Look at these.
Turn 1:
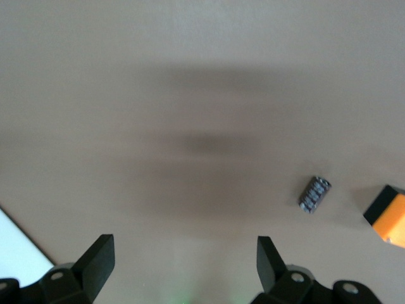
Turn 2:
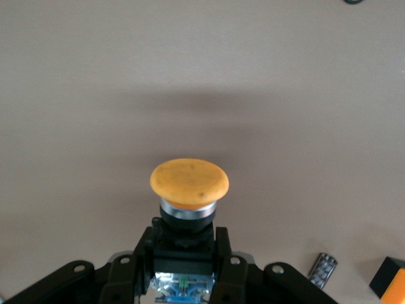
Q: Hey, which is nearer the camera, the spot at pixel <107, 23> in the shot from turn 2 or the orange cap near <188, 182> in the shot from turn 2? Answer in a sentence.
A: Looking at the spot at pixel <107, 23> in the shot from turn 2 and the orange cap near <188, 182> in the shot from turn 2, what sits nearer the lens is the orange cap near <188, 182> in the shot from turn 2.
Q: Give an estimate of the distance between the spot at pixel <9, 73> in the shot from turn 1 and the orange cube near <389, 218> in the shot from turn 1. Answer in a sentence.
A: Measured in 3D, the distance from the spot at pixel <9, 73> in the shot from turn 1 to the orange cube near <389, 218> in the shot from turn 1 is 66.0 centimeters.
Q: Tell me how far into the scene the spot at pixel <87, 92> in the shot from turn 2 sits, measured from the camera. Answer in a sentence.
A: Relative to the camera, the spot at pixel <87, 92> in the shot from turn 2 sits at a depth of 36.7 centimeters.
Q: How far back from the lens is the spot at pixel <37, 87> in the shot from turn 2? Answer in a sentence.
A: The depth of the spot at pixel <37, 87> in the shot from turn 2 is 36.4 centimeters.
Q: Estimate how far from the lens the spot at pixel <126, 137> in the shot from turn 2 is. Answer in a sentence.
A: The camera depth at the spot at pixel <126, 137> in the shot from turn 2 is 38.9 centimeters.
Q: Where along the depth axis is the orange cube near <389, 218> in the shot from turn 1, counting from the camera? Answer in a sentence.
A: The orange cube near <389, 218> in the shot from turn 1 appears at a camera distance of 40.8 centimeters.
